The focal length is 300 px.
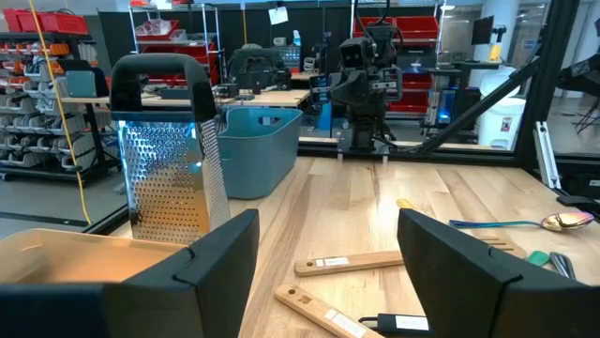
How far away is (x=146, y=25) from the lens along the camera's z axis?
16.736ft

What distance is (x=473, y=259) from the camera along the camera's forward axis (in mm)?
68

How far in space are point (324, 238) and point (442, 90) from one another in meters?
4.16

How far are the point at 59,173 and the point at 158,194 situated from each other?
124.08 inches

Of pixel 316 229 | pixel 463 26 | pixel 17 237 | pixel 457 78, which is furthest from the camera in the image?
pixel 463 26

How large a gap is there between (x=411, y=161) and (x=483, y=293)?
713 mm

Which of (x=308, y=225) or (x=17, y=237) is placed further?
(x=308, y=225)

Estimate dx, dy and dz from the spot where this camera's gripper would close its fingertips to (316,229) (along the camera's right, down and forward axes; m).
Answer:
(0.011, 0.067, 0.346)

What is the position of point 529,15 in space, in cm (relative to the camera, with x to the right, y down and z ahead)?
(313.3, -216.0, 415.0)

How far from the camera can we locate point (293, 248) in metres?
0.41

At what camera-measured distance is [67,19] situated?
2.46 m

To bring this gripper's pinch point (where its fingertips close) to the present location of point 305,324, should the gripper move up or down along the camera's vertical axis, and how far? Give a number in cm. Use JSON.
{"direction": "down", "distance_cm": 12.9}

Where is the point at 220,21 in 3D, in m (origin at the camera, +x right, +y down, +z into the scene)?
(-1.361, -2.509, 5.024)

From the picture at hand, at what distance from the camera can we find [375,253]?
1.261 feet

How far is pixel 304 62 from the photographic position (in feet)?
15.95

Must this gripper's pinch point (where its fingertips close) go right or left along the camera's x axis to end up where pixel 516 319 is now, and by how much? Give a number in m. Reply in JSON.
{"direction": "right", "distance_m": 0.030}

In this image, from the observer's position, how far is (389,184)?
61.1 cm

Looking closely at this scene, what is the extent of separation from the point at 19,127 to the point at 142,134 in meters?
3.29

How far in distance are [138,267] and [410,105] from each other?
4844 millimetres

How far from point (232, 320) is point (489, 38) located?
14.082 feet

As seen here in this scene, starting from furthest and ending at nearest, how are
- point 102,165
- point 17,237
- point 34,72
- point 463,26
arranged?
1. point 463,26
2. point 102,165
3. point 34,72
4. point 17,237

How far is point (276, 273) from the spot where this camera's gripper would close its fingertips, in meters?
0.28

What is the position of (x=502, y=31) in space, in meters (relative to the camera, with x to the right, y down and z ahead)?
(2.278, -1.603, 3.428)

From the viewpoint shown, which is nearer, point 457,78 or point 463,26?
point 457,78

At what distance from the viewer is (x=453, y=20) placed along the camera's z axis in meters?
4.34

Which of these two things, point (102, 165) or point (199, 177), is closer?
point (199, 177)

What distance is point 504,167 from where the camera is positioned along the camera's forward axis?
0.70 meters
